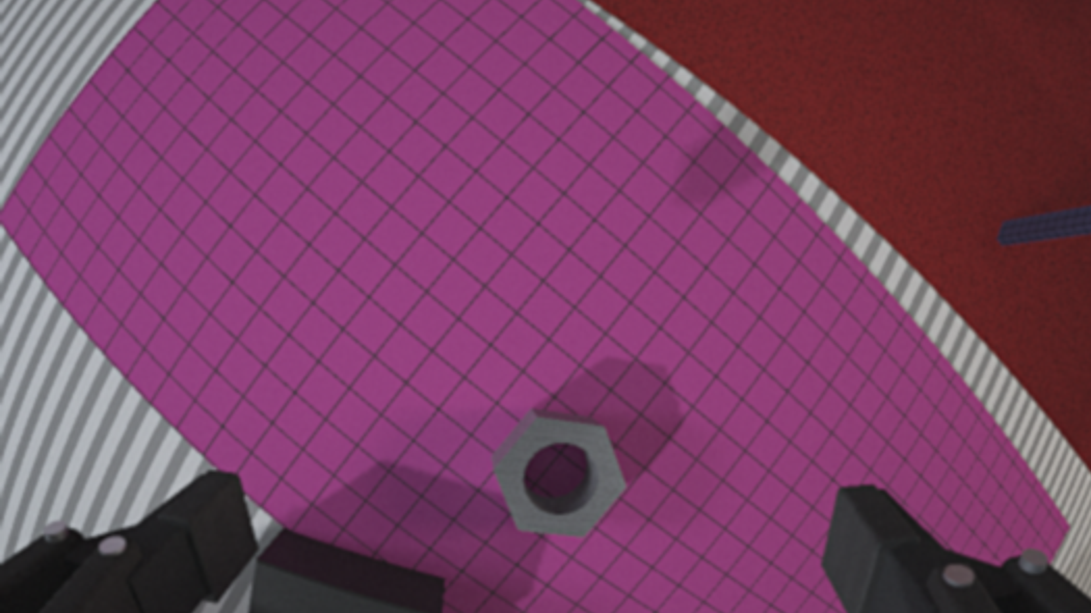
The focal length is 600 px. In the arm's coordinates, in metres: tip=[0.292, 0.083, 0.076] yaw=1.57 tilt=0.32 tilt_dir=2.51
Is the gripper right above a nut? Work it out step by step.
Nut: at (574, 503)
Going straight down, the gripper lands at: (498, 428)
Error right in the picture ~ 0.025 m
Error up in the picture ~ -0.024 m
Picture right, in the arm's axes = (cos(yaw), sin(yaw)) = (cos(1.57), sin(1.57)) = (0.001, 1.000)
Picture up, in the arm's axes = (-sin(yaw), cos(yaw)) = (-1.000, 0.001)
Move = error right * picture right + error up * picture up = 0.025 * (0.001, 1.000) + (-0.024) * (-1.000, 0.001) = (0.024, 0.025) m
New position = tip + move = (0.292, 0.083) + (0.024, 0.025) = (0.316, 0.108) m
Length of the move = sqrt(0.024**2 + 0.025**2) = 0.035 m
Lined up (within 0.02 m)? 0.035 >= 0.02, so no
